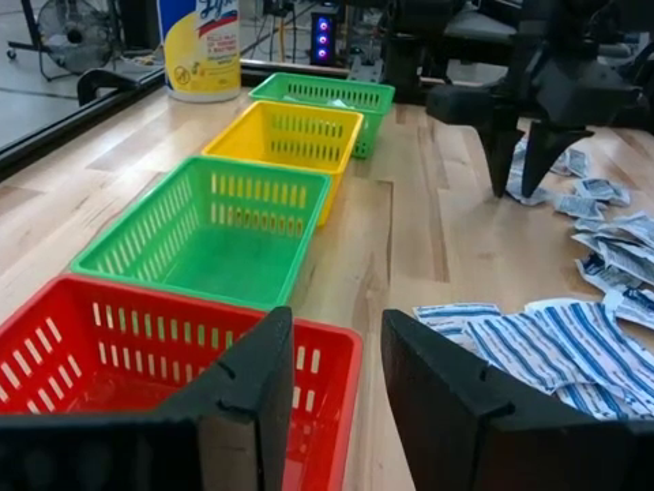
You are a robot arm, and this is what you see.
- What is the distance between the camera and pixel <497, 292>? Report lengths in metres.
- 0.347 metres
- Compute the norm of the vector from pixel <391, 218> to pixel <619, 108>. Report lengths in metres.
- 0.191 metres
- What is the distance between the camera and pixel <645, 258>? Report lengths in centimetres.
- 36.5 centimetres
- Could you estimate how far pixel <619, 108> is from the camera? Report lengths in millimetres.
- 332 millimetres
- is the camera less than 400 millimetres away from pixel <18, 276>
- Yes
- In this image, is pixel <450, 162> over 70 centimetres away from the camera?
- No
